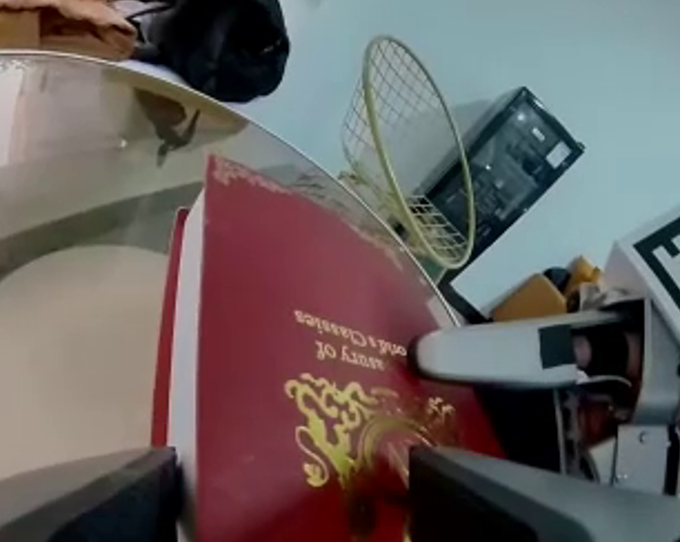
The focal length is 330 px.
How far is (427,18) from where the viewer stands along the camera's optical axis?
1486 millimetres

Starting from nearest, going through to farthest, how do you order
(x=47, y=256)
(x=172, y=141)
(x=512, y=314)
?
(x=47, y=256) → (x=172, y=141) → (x=512, y=314)

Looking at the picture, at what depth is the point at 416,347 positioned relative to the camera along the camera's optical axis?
15.7 centimetres

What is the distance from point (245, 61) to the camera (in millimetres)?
626

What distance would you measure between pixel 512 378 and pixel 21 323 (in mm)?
458

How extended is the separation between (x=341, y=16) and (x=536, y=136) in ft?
3.00

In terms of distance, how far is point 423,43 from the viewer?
1542 mm

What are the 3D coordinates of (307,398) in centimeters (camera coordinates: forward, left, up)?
(10.8, 1.0, -4.4)

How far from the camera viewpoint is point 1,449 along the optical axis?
0.607 ft

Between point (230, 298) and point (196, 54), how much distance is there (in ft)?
2.26

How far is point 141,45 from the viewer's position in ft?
1.92

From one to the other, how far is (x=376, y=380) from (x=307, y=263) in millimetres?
58

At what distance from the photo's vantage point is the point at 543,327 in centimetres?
14.3

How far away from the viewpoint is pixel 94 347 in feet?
1.07

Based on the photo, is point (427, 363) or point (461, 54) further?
point (461, 54)

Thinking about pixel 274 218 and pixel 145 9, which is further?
pixel 145 9

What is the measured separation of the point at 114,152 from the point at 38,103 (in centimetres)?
13.1

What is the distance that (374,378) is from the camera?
0.14m

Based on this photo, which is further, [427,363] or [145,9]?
[145,9]

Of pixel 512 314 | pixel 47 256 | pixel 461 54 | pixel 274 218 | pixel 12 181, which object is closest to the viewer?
pixel 274 218

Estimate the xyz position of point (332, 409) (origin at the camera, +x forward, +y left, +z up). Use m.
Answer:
(0.112, 0.002, -0.049)

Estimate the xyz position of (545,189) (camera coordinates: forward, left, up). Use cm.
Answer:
(134.8, -89.1, 35.5)

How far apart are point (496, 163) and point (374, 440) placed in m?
1.50
